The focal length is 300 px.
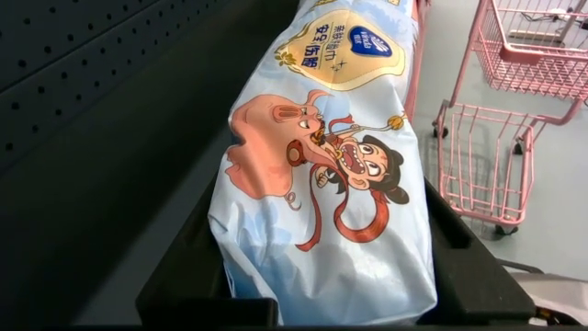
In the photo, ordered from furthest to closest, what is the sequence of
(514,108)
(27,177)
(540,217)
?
1. (514,108)
2. (540,217)
3. (27,177)

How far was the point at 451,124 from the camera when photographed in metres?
1.706

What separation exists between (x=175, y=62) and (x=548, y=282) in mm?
1182

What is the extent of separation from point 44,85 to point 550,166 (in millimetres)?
1844

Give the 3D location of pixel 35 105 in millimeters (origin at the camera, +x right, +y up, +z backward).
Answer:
(-220, 57, -262)

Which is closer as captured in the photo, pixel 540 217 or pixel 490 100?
pixel 540 217

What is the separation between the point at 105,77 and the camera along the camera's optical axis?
319 millimetres

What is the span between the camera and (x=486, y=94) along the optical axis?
1790 millimetres

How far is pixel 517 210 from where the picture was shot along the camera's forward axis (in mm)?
1305

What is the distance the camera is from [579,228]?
1254 mm

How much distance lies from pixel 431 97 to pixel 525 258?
105.6 centimetres

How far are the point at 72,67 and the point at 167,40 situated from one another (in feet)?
0.446

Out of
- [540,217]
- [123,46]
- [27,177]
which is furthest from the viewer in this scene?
[540,217]

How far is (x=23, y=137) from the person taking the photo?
0.257 m

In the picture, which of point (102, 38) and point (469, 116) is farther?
point (469, 116)

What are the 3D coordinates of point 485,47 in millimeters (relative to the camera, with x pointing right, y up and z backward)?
(661, 418, -1011)

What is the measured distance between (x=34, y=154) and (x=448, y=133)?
1789 mm

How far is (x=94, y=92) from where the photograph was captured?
0.309 meters

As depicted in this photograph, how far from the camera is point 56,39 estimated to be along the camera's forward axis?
268 mm

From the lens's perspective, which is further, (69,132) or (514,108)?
(514,108)

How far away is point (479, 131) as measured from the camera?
163.5 cm

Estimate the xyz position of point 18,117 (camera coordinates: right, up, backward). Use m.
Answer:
(-0.225, 0.045, -0.252)

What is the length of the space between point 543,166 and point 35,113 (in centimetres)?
182.7
